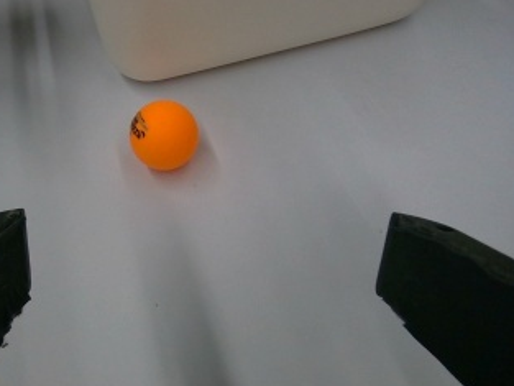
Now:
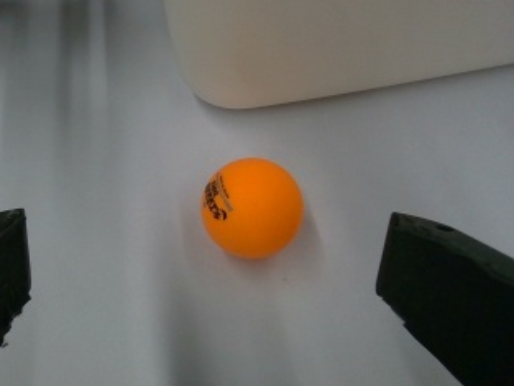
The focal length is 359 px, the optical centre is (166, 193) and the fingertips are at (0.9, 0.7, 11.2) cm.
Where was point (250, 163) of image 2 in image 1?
[161, 102]
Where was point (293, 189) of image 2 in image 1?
[191, 119]
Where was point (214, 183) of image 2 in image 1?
[136, 117]
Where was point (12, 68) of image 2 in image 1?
out of view
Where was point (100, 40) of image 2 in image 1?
[46, 45]
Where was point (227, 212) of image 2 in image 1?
[145, 132]
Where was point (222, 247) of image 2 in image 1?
[146, 162]
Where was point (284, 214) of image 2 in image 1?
[185, 134]
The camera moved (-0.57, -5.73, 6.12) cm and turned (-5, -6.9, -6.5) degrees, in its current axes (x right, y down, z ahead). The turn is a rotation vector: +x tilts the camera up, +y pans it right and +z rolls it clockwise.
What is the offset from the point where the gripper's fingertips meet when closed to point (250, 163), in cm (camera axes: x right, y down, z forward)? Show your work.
Same point in image 1: (161, 102)
Lens distortion: small
Without the rotation = (161, 102) rotated by (5, 6.9, 6.5) degrees = (217, 70)
Shift in y = 70 - 163 = -93 px
Pixels from centre = 70 - 193 = -123 px
Depth = (focal length * move down - pixels from centre * move ahead) / shift = (359 * (-5.73) - (-123) * 6.12) / (-93) = (-2057.07 - (-752.76)) / (-93) = -1304.31 / (-93) = 14.0 cm
Right of the camera = (x - centre x) * depth / focal length = (250 - 166) * 14.0 / 359 = 3.3 cm
Down from the camera = (y - centre y) * depth / focal length = (163 - 193) * 14.0 / 359 = -1.2 cm
Offset = (right, down, depth) - fingertips = (3.3, -1.2, 14.0) - (0.9, 0.7, 11.2) = (2.4, -1.9, 2.8) cm
Between the fingers? no
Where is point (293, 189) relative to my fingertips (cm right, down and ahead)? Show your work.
Same point in image 1: (191, 119)
Lens distortion: small
Without the rotation = (191, 119) rotated by (5, 6.9, 6.5) degrees = (246, 90)
Shift in y = 90 - 189 = -99 px
Pixels from centre = 90 - 193 = -103 px
Depth = (focal length * move down - pixels from centre * move ahead) / shift = (359 * (-5.73) - (-103) * 6.12) / (-99) = (-2057.07 - (-630.36)) / (-99) = -1426.71 / (-99) = 14.4 cm
Right of the camera = (x - centre x) * depth / focal length = (293 - 166) * 14.4 / 359 = 5.1 cm
Down from the camera = (y - centre y) * depth / focal length = (189 - 193) * 14.4 / 359 = -0.2 cm
Offset = (right, down, depth) - fingertips = (5.1, -0.2, 14.4) - (0.9, 0.7, 11.2) = (4.2, -0.9, 3.2) cm
Between the fingers? no
